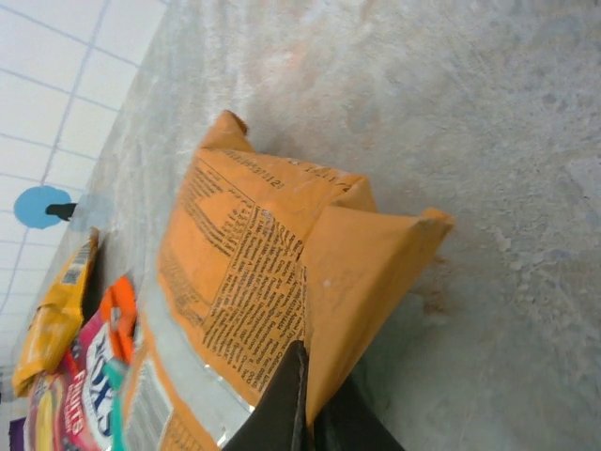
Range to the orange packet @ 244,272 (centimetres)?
11.7 cm.

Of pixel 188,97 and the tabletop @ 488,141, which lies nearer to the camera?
The tabletop @ 488,141.

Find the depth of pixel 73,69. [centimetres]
35.3 cm.

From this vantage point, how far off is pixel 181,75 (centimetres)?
27.1 cm.

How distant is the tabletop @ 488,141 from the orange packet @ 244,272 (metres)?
0.084 m.

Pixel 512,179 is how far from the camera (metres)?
0.101 m.

